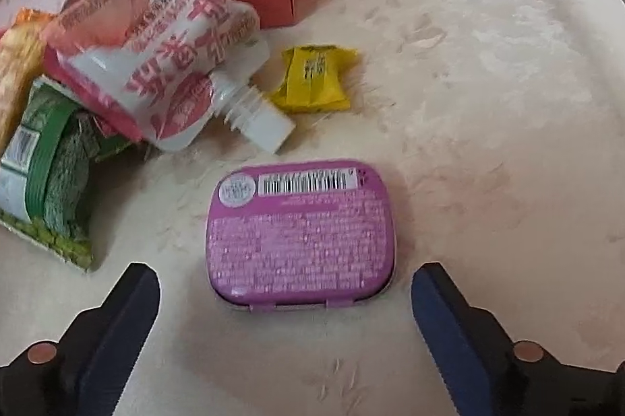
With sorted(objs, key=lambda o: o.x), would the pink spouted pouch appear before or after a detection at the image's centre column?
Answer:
before
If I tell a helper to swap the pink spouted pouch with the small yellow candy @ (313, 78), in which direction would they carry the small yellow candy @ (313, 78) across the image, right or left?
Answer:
left
